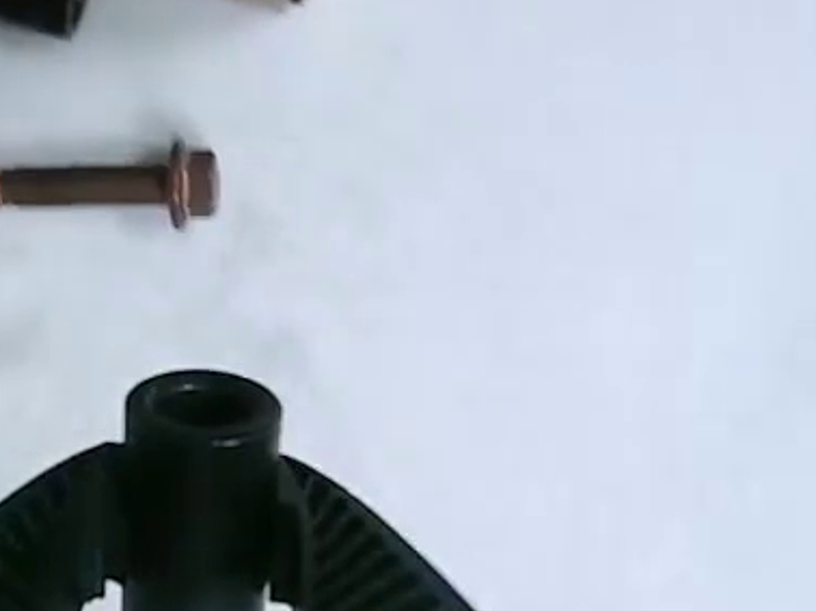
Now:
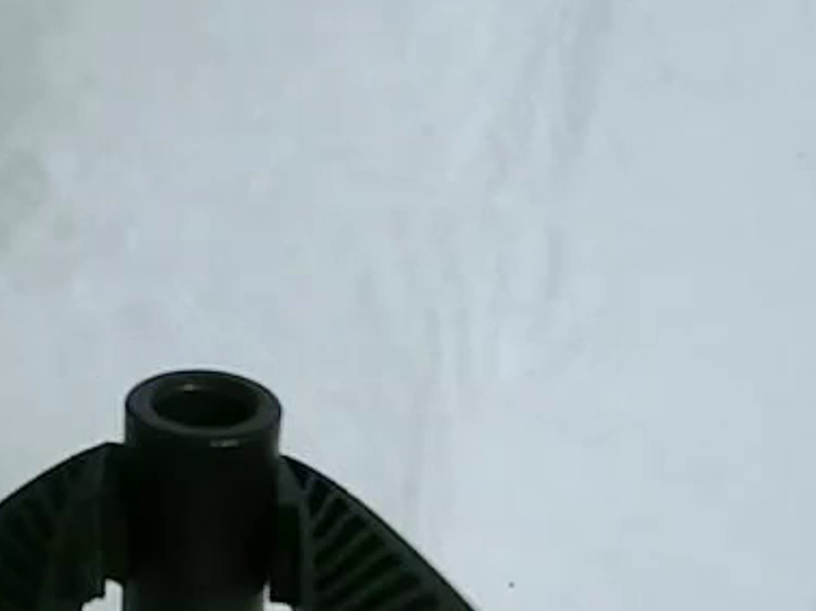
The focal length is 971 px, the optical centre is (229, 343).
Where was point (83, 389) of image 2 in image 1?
hidden
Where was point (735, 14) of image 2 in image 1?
out of view
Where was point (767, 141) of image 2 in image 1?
out of view
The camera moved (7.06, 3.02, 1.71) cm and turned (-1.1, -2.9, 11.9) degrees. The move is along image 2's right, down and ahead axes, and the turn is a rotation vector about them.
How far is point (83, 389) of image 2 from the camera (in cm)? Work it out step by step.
Same point in image 1: hidden, so can't triangulate
Depth ~ 23.4 cm
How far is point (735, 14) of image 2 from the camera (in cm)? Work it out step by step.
Same point in image 1: out of view, so can't triangulate
Depth ~ 21.2 cm
